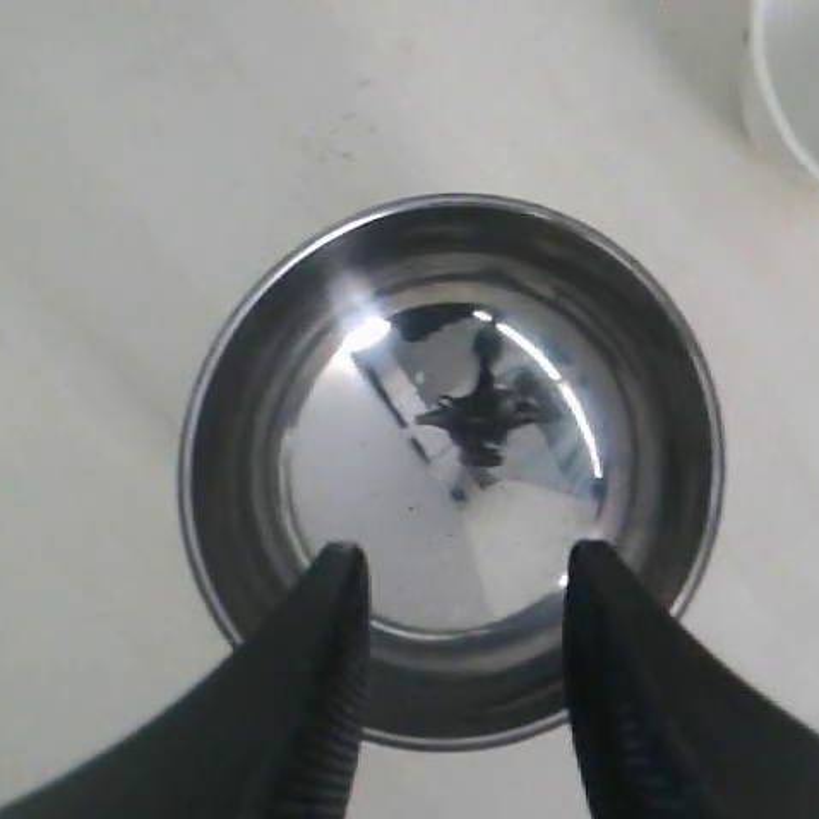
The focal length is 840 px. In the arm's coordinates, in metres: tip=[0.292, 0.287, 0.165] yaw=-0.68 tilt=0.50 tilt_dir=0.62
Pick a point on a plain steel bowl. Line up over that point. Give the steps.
Plain steel bowl: pixel (405, 436)
Where the gripper would land: (394, 531)
Offset right in the picture: about 0.002 m
Offset up in the picture: about 0.031 m
Picture right, in the arm's axes = (cos(yaw), sin(yaw)) = (cos(-0.68), sin(-0.68)) = (0.778, -0.629)
Picture up, in the arm's axes = (-sin(yaw), cos(yaw)) = (0.629, 0.778)
Move = offset right * picture right + offset up * picture up = 0.002 * (0.778, -0.629) + 0.031 * (0.629, 0.778) = (0.021, 0.023) m
New position = tip + move = (0.292, 0.287) + (0.021, 0.023) = (0.313, 0.310) m
Distance to move = sqrt(0.021^2 + 0.023^2) = 0.031 m
Already lined up (within 0.02 m)? 0.031 >= 0.02, so no
